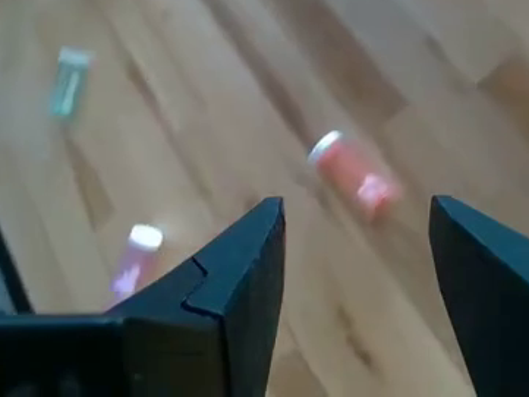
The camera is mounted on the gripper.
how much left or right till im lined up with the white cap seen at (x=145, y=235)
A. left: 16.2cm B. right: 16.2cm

A

